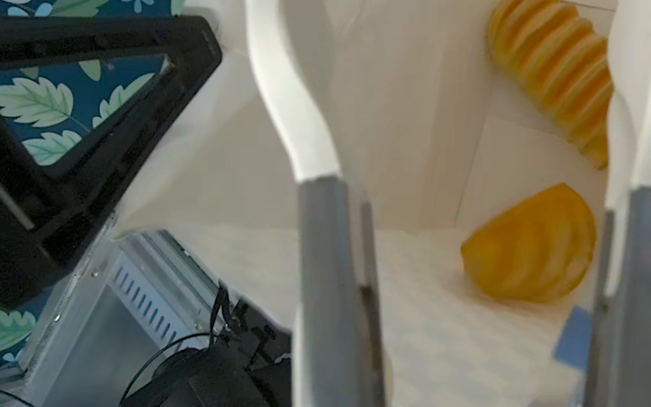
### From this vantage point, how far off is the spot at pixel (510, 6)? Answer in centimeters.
Looks like 32.2 cm.

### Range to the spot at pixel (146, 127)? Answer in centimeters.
Approximately 17.9 cm.

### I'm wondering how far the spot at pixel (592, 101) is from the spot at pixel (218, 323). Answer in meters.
~0.392 m

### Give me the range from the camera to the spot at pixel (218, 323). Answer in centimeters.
The depth is 53.8 cm.

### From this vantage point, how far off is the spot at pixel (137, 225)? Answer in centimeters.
Maybe 19.2 cm.

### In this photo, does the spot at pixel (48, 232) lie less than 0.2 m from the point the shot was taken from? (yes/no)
yes

